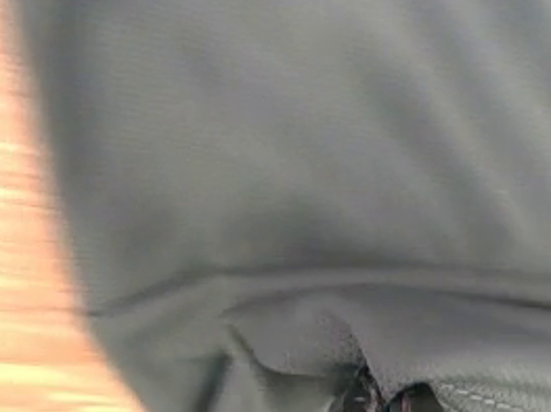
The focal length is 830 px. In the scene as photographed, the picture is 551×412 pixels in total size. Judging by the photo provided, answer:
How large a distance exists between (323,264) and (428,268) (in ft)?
0.081

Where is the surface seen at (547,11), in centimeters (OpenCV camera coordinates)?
(5.7, -4.1, 17.1)

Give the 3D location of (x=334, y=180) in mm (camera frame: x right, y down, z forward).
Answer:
(13, -5, 175)

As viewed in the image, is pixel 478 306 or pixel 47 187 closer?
pixel 47 187

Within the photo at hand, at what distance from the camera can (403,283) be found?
0.183 meters

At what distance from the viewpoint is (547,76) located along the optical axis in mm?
175

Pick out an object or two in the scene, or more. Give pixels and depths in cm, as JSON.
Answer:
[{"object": "hem", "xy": [428, 364], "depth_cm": 16.6}]

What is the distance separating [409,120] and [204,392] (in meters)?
0.073

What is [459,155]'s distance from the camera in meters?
0.178

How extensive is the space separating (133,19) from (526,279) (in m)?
0.102

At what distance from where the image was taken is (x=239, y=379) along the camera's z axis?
6.94 inches

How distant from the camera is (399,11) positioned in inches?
6.63

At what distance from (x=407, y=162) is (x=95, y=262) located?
0.067m

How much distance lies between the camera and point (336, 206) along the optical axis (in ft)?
0.580

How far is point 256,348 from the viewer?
0.567 feet

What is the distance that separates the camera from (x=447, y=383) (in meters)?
0.171
